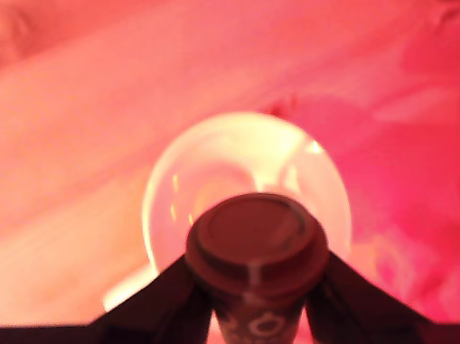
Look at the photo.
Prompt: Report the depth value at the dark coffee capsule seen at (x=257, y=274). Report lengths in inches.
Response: Roughly 3.3 inches from the viewpoint.

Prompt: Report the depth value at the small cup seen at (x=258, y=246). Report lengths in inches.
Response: Roughly 3.5 inches from the viewpoint.

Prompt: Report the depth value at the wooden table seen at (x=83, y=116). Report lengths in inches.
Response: Roughly 9.8 inches from the viewpoint.

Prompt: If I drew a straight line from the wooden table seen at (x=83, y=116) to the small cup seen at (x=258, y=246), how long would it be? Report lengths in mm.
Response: It's about 192 millimeters.

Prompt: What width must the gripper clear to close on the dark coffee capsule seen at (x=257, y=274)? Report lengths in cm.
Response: I'd put it at 2.9 centimeters.

